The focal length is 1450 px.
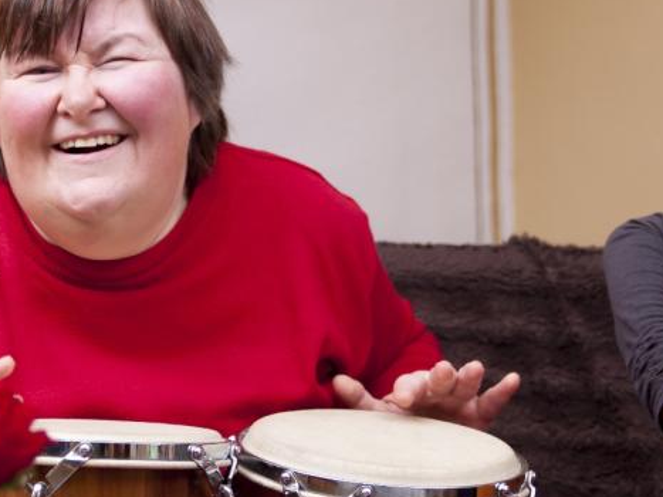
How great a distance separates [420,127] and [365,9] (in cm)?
30

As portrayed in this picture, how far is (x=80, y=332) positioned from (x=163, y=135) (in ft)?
0.77

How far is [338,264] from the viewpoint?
1.72 metres

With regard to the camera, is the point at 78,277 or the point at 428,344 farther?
the point at 428,344

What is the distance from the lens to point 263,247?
166 cm

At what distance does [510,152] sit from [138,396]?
1.94 m

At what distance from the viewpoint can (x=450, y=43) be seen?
3319 mm

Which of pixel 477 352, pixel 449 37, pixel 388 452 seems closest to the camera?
pixel 388 452

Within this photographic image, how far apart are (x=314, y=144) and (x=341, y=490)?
209 cm

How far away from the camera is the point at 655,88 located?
3.06 m

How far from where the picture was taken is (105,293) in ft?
5.15

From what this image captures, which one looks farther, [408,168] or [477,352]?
[408,168]

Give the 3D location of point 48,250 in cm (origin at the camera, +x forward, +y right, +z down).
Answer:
(156, -30, 0)

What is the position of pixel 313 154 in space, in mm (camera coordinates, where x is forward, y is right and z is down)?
(3324, -42, -217)

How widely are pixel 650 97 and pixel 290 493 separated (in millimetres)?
1977

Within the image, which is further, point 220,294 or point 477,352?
point 477,352

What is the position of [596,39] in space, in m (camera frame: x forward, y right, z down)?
(3.13, 0.58, -0.46)

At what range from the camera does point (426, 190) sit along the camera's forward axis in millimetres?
3386

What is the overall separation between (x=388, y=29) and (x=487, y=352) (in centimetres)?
123

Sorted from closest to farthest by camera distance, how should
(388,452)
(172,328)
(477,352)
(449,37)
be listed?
(388,452)
(172,328)
(477,352)
(449,37)

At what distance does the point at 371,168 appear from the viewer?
3.36 metres

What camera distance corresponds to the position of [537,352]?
2.26 metres

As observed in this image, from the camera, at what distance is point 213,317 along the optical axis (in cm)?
161
